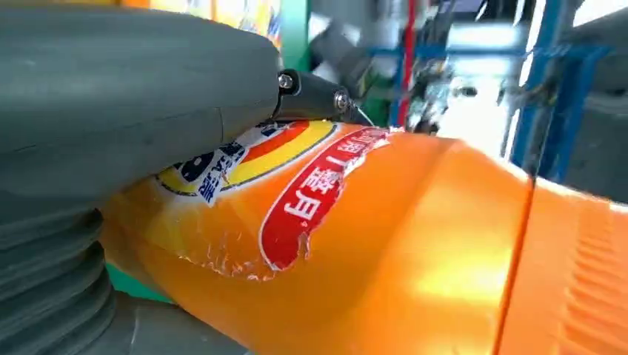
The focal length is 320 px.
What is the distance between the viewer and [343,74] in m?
0.858
